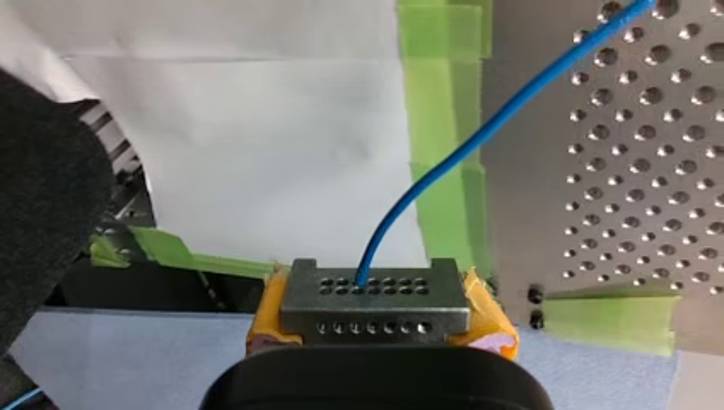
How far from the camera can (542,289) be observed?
1.148ft

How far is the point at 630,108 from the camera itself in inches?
9.36

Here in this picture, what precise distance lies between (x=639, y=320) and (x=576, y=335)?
45mm

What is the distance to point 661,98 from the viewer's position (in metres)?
0.231

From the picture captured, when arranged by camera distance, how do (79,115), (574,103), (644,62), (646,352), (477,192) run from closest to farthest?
(644,62)
(574,103)
(477,192)
(646,352)
(79,115)

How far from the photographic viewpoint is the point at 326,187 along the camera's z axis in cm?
35.0

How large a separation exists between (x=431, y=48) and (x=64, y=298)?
1.737ft

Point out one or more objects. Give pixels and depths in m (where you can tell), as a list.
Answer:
- perforated table (615, 197): 0.276 m
- blue cable (444, 161)

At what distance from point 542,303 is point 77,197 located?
35.6 centimetres

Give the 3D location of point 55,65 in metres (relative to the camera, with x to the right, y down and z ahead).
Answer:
(-0.233, -0.116, 0.390)

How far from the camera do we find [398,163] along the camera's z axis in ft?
1.019

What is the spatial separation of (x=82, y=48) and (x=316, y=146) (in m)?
0.190

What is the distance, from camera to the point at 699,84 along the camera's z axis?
0.723ft

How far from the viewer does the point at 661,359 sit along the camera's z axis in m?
0.369

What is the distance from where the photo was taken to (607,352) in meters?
0.381

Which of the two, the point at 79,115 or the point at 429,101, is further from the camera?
the point at 79,115

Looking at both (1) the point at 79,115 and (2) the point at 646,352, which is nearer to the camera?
(2) the point at 646,352

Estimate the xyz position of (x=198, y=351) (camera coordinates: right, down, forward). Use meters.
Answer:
(-0.155, 0.123, 0.483)
